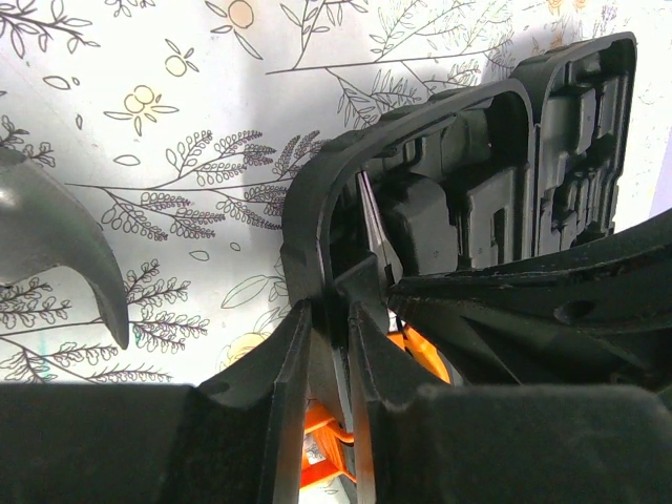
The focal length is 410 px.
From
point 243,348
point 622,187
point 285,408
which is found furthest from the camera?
point 622,187

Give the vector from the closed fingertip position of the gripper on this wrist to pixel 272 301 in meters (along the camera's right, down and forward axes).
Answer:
(-0.022, -0.001, 0.012)

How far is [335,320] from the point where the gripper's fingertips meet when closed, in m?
0.011

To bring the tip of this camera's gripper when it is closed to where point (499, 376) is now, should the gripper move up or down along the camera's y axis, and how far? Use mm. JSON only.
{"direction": "down", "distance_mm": 22}

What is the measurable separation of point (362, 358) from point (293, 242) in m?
0.057

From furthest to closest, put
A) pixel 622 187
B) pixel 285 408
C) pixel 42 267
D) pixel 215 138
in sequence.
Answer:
1. pixel 622 187
2. pixel 215 138
3. pixel 42 267
4. pixel 285 408

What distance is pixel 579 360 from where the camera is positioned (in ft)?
0.381

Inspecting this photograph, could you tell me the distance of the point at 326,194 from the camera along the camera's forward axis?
0.123 meters

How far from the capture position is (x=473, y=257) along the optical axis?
205 mm

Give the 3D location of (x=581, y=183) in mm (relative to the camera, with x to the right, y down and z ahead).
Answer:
(171, -52, 284)

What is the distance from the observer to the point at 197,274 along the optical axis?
137 mm

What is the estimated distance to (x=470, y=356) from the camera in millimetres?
148

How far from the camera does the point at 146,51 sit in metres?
0.110

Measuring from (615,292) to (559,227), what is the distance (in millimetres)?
199

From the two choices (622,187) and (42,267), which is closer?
(42,267)

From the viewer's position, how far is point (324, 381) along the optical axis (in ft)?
0.500

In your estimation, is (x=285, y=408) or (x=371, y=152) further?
(x=371, y=152)

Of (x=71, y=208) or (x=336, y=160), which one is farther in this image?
(x=336, y=160)

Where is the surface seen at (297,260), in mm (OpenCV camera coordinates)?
(-14, 1, 136)

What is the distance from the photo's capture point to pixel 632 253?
0.106m

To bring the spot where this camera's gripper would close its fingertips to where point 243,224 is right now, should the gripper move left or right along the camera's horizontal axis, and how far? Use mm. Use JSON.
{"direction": "left", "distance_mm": 30}

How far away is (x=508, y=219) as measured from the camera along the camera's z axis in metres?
0.218

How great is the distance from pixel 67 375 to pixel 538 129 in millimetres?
223

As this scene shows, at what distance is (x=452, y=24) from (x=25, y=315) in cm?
20.4

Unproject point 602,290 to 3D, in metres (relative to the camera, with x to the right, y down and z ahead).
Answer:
(0.068, 0.008, 0.104)

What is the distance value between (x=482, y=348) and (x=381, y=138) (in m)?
0.079
